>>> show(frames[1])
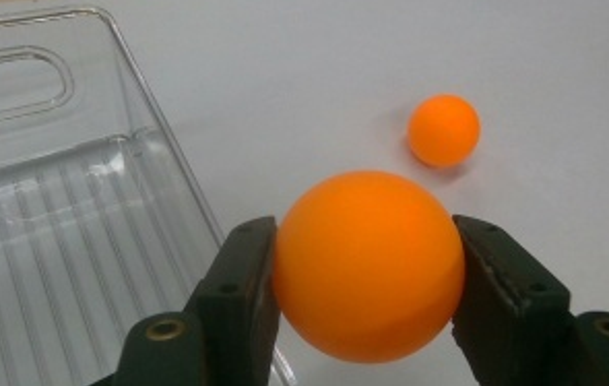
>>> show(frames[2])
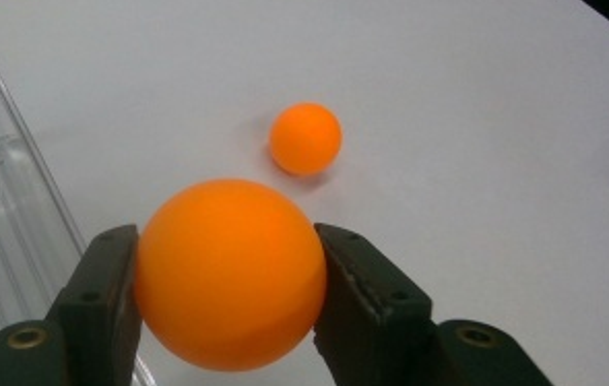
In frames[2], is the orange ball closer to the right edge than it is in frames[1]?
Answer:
no
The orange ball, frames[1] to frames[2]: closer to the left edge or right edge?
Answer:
left edge
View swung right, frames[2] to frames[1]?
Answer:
no
